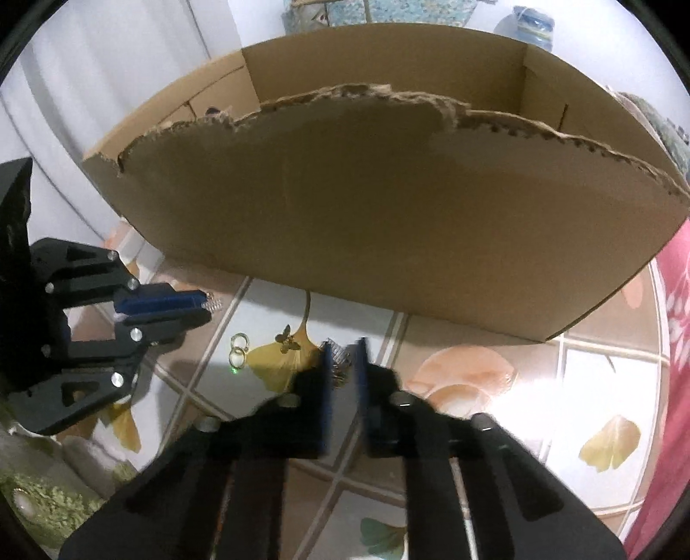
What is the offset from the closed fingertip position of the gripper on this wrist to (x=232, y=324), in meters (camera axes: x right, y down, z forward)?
(-0.062, -0.015, 0.007)

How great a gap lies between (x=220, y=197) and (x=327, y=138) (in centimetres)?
5.2

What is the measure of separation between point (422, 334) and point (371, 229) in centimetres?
6.5

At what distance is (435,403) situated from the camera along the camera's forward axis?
0.102 metres

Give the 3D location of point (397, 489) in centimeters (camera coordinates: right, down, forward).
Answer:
(2.3, 8.6, 8.6)

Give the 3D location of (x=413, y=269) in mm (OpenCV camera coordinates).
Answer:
(24, -5, 89)

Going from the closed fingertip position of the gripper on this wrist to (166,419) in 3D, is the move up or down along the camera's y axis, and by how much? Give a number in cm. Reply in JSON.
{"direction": "down", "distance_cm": 3.9}

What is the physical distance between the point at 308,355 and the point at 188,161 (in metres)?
0.097

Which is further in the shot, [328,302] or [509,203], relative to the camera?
[328,302]

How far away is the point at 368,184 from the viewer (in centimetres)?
6.1

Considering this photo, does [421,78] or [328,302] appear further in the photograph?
[421,78]

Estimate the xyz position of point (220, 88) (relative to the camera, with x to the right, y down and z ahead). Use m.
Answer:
(-0.117, -0.187, 0.181)

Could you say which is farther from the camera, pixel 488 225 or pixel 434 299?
pixel 434 299

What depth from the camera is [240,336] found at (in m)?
0.132

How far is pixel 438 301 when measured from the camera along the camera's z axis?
0.104 meters

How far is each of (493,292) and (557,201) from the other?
47 mm

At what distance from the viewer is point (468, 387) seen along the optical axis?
0.338 feet

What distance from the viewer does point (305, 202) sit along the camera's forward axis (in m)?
0.074

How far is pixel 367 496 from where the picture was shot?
85 millimetres

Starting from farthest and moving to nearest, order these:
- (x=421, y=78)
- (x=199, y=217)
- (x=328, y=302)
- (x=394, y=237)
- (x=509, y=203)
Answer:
1. (x=421, y=78)
2. (x=328, y=302)
3. (x=199, y=217)
4. (x=394, y=237)
5. (x=509, y=203)

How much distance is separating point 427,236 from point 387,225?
12 millimetres

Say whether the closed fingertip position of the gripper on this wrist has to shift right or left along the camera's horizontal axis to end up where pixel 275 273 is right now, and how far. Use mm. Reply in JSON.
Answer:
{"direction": "left", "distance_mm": 35}

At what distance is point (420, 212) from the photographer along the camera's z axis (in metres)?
0.064

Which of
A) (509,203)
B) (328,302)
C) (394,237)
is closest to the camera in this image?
(509,203)

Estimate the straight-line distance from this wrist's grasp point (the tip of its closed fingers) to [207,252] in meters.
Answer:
0.095

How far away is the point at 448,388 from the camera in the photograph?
0.105m
